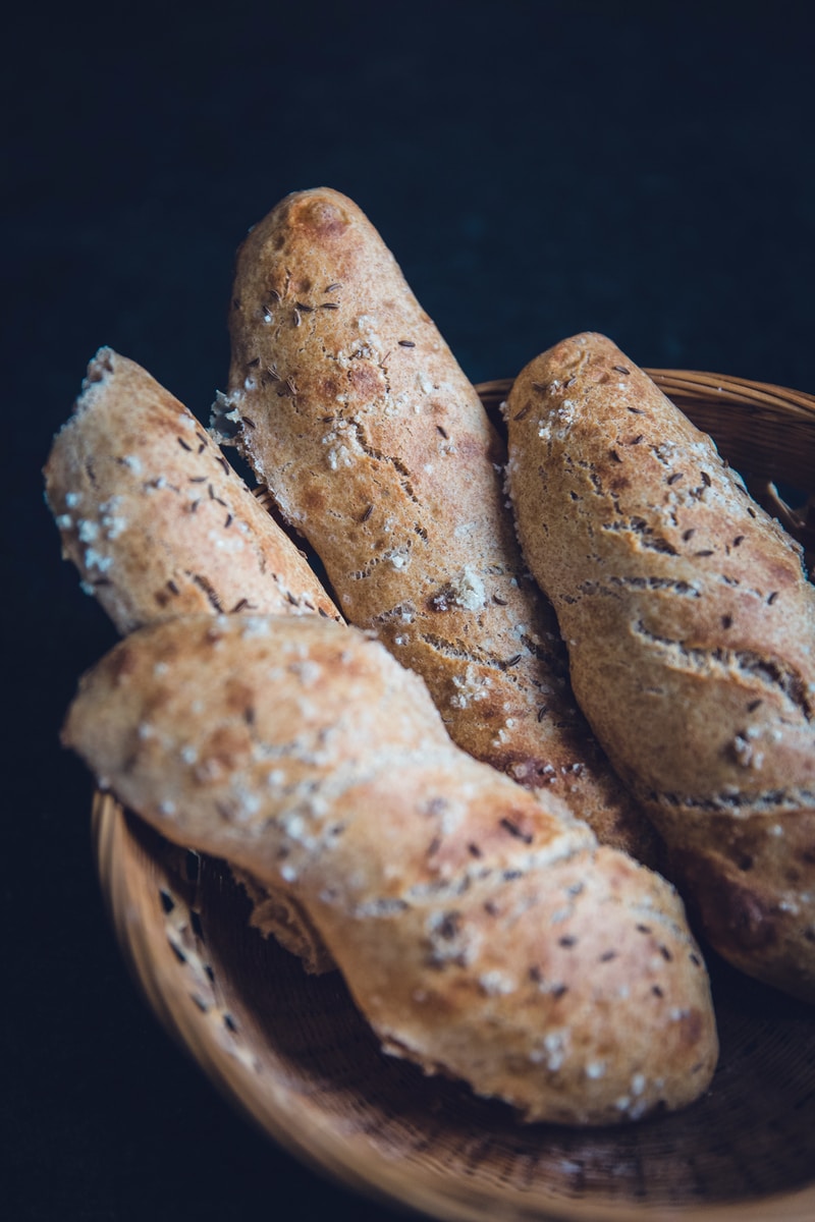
checking depth order, the point at [55, 328] or the crusty bread roll at [405, 493] nearer the camera?
the crusty bread roll at [405, 493]
Which one's nearer, the point at [271, 288] or the point at [588, 1019]?
the point at [588, 1019]
How far is the point at [681, 498] from where the picture was taken?
300 millimetres
Now find how far the point at [681, 498] is from the crusty bread roll at [405, 493].
62 millimetres
